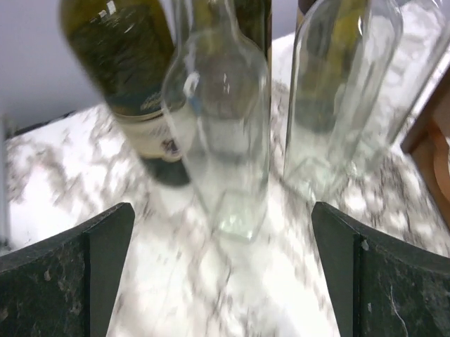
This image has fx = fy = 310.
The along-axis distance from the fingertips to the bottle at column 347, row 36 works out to 10.3 cm.
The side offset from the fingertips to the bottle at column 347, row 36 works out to 7.6 cm right.
